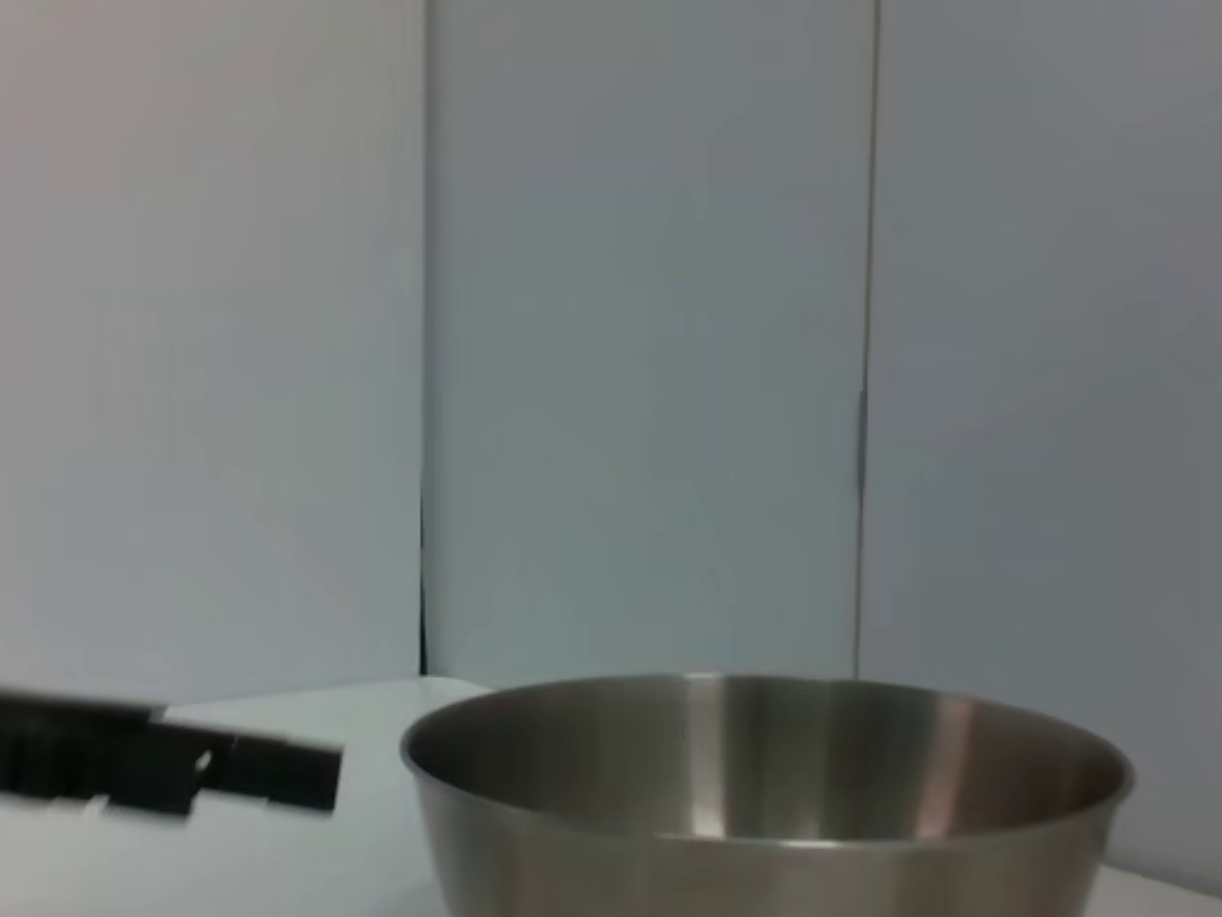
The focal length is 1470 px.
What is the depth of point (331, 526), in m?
0.99
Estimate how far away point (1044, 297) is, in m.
0.64
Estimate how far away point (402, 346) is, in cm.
101.0
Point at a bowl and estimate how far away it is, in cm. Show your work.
Position in the image: (736, 886)
Endpoints: (438, 877), (1086, 899)
Span in the image = √((1086 − 438)² + (899 − 877)²) = 648 px
Physical span ≈ 17.7 cm
Depth = focal length × physical span ÷ span in the image = 1470 × 17.7 ÷ 648 = 40.2 cm
